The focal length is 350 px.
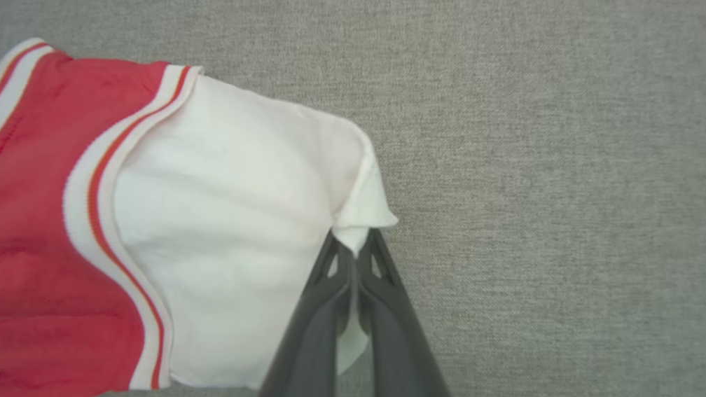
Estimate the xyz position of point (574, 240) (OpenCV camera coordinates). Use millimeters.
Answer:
(86, 16, 134)

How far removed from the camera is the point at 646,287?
13.1cm

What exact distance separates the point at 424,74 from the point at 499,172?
0.169 ft

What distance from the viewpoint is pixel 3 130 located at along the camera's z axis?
0.440 feet

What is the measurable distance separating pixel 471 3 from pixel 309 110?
0.09 meters

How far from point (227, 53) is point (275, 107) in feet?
0.15

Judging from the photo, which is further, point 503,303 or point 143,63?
point 143,63

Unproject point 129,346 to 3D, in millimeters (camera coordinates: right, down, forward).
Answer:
(-89, 59, 131)

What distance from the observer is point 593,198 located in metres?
0.14

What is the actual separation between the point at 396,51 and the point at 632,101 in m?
0.10

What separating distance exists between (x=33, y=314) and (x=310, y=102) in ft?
0.46

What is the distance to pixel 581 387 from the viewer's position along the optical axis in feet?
0.42

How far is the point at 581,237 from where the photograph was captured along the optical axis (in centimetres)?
13.5

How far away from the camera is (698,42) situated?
14.5 centimetres

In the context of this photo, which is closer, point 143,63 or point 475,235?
point 475,235

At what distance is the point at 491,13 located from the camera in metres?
0.15

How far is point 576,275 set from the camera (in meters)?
0.13

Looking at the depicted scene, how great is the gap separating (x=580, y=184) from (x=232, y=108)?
139 mm

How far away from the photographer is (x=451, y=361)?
0.432 feet

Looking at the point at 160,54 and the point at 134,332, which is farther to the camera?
the point at 160,54

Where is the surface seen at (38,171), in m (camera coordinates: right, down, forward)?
(-0.121, -0.010, 0.125)
